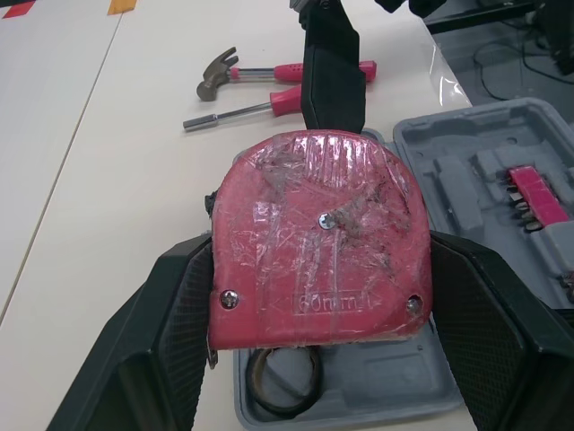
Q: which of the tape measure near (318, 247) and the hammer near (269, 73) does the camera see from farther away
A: The hammer.
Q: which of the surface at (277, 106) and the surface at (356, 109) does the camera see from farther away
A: The surface at (277, 106).
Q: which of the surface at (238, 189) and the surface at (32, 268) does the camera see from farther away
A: The surface at (32, 268).
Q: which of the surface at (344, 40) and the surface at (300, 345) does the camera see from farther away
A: The surface at (344, 40).
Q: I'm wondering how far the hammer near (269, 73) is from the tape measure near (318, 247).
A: Best guess: 31.2 cm.
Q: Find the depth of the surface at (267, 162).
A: About 9.8 cm.
